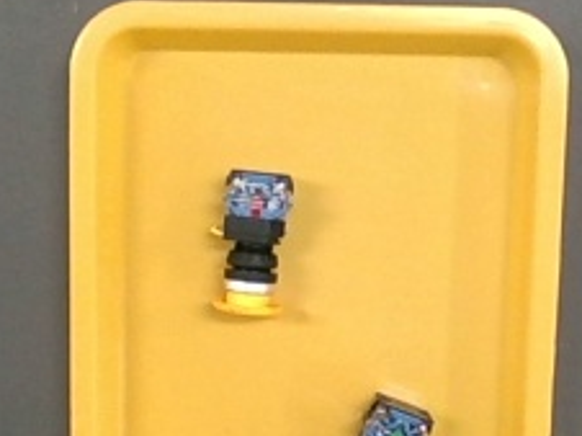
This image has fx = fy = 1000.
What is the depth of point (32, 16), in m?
0.56
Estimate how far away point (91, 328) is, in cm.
55.1
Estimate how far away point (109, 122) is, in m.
0.55
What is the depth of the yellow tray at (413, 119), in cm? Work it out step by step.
Physical size ≈ 26.3 cm
Edges: (74, 301), (555, 311)
Size in pixels = sqrt((555 - 74)^2 + (311 - 301)^2) = 481 px
Distance from the camera = focal length * physical size / size in pixels = 1000 * 26.3 / 481 = 54.7 cm
